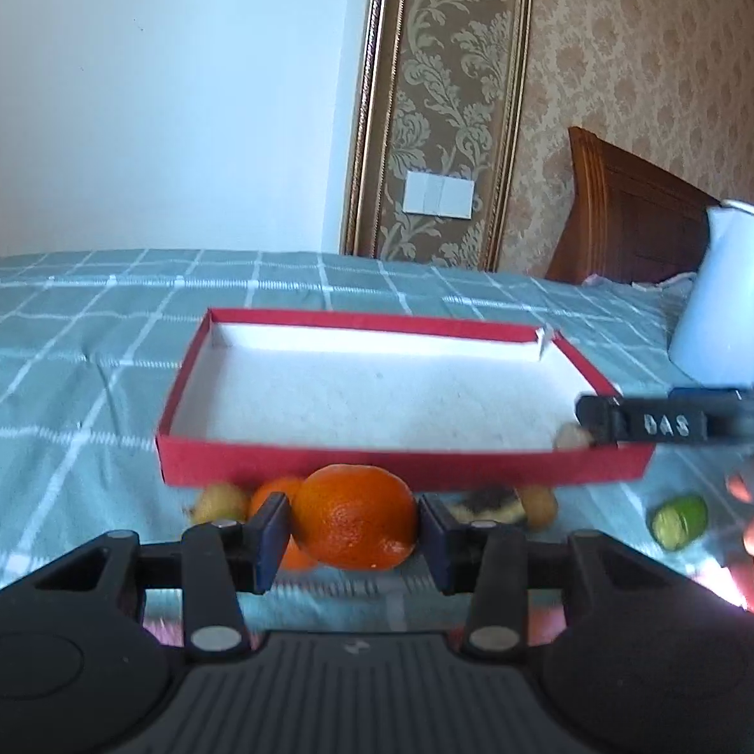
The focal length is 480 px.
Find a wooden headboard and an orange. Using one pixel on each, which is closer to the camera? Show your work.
Wooden headboard: pixel (635, 223), depth ≈ 116.9 cm
Orange: pixel (353, 517), depth ≈ 13.4 cm
Depths: 13.4 < 116.9
Closer to the camera: orange
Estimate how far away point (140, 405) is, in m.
0.306
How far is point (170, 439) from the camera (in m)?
0.224
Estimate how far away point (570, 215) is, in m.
1.120
